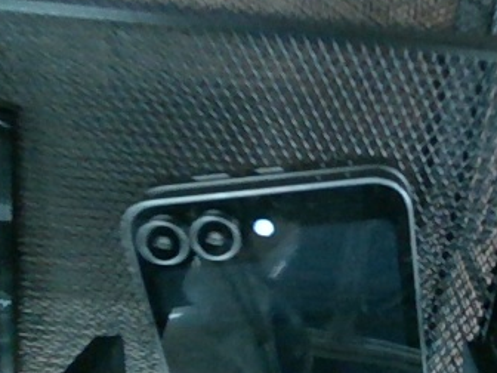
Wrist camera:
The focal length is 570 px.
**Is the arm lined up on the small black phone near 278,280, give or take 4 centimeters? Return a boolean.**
true

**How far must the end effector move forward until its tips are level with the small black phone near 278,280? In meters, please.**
0.014 meters forward.

